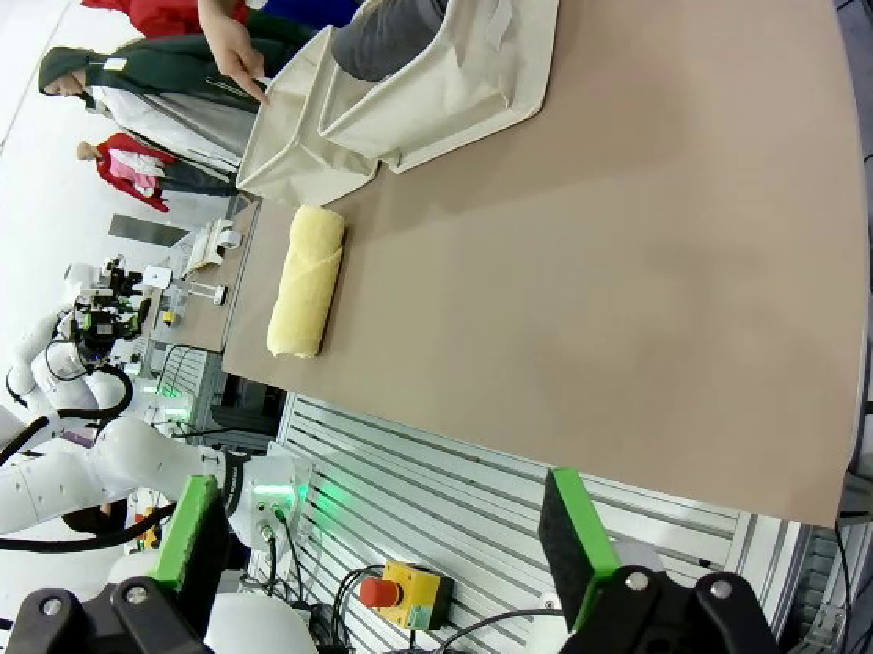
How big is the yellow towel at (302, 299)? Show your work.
Physical size ≈ 21.0 cm
Opposite edges: (291, 353), (323, 210)
Apparent size = sqrt((323 - 291)^2 + (353 - 210)^2) = 147 px
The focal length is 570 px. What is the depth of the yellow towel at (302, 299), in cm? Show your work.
Depth = focal length * physical size / apparent size = 570 * 21.0 / 147 = 81.4 cm
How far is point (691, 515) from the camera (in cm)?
42.0
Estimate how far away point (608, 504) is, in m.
0.48
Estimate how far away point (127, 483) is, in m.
0.89
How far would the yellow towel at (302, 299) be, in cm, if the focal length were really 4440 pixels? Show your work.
Depth = focal length * physical size / apparent size = 4440 * 21.0 / 147 = 634.3 cm
